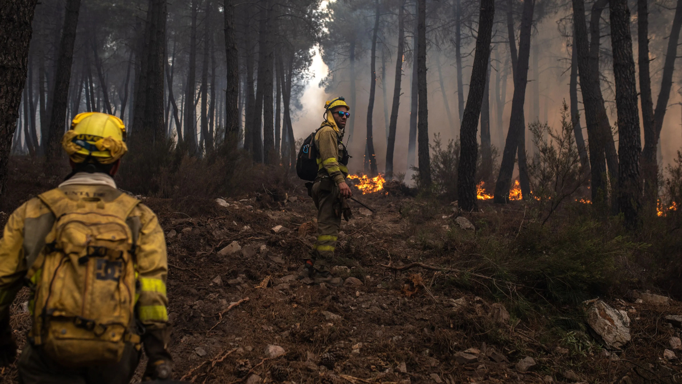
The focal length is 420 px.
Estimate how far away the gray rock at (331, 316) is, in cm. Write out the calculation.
Endpoints: (321, 312), (340, 320)
Real size ≈ 19.9 cm
Size in the image = sqrt((340 - 321)^2 + (320 - 312)^2) = 21 px
Depth = focal length * real size / size in the image = 420 * 19.9 / 21 = 398.0 cm
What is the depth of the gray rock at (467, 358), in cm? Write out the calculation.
Endpoints: (455, 359), (476, 356)
Real size ≈ 17.0 cm
Size in the image = sqrt((476 - 455)^2 + (359 - 356)^2) = 21 px
Depth = focal length * real size / size in the image = 420 * 17.0 / 21 = 340.0 cm
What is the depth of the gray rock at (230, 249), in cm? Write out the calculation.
Endpoints: (218, 255), (237, 241)
Real size ≈ 30.2 cm
Size in the image = sqrt((237 - 218)^2 + (255 - 241)^2) = 24 px
Depth = focal length * real size / size in the image = 420 * 30.2 / 24 = 528.5 cm
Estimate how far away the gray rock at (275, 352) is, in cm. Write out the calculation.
Endpoints: (265, 349), (285, 353)
Real size ≈ 16.0 cm
Size in the image = sqrt((285 - 265)^2 + (353 - 349)^2) = 20 px
Depth = focal length * real size / size in the image = 420 * 16.0 / 20 = 336.0 cm
